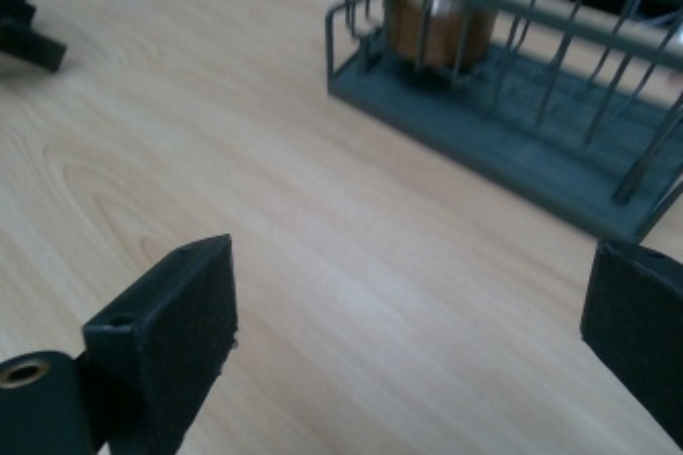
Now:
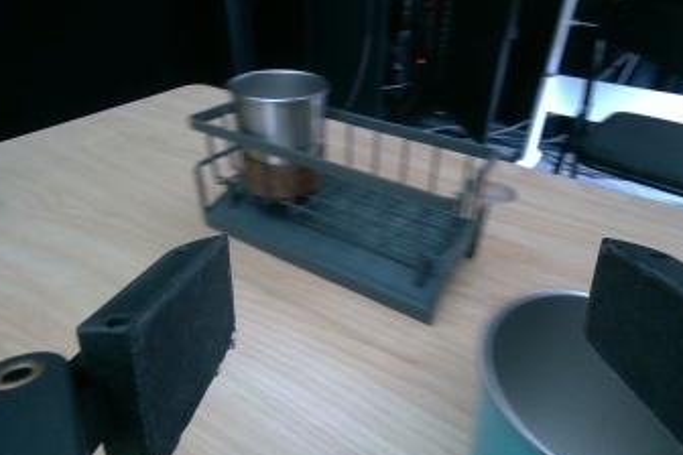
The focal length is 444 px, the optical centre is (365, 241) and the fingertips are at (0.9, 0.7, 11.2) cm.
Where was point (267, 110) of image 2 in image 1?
out of view
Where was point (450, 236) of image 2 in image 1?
[669, 142]
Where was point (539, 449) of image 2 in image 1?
out of view
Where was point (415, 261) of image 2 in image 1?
[615, 167]
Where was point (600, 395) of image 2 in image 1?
out of view
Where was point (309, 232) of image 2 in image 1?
[470, 114]
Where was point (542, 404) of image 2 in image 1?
out of view
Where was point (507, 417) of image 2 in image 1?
out of view
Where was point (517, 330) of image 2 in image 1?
out of view
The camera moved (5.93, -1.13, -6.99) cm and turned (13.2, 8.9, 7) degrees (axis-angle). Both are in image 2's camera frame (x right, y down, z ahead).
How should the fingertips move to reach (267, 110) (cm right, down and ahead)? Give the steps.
In image 1: out of view, so can't triangulate
Depth by eye ≈ 31.4 cm
Right of the camera = (x - centre x) · depth / focal length = (267 - 365) · 31.4 / 444 = -6.9 cm
Down from the camera = (y - centre y) · depth / focal length = (110 - 241) · 31.4 / 444 = -9.3 cm
Offset = (right, down, depth) - fingertips = (-6.9, -9.3, 31.4) - (0.9, 0.7, 11.2) = (-7.8, -10.0, 20.2) cm
Would the fingertips close on that exact spot? no
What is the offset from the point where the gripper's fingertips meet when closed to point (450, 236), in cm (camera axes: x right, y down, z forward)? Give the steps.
In image 1: (669, 142)
Lens distortion: small
With the camera's turn undone = (669, 142) rotated by (-13.2, -8.9, -7) degrees = (563, 222)
Parallax in x = 563 - 450 = 113 px
Pixels from centre = 563 - 365 = 198 px
Depth = (focal length · move right - pixels from centre · move ahead) / parallax = (444 · 5.93 - 198 · (-6.99)) / 113 = (2632.92 - (-1384.02)) / 113 = 4016.94 / 113 = 35.5 cm
Right of the camera = (x - centre x) · depth / focal length = (450 - 365) · 35.5 / 444 = 6.8 cm
Down from the camera = (y - centre y) · depth / focal length = (236 - 241) · 35.5 / 444 = -0.4 cm
Offset = (right, down, depth) - fingertips = (6.8, -0.4, 35.5) - (0.9, 0.7, 11.2) = (5.9, -1.1, 24.3) cm
Would the fingertips close on that exact spot? no
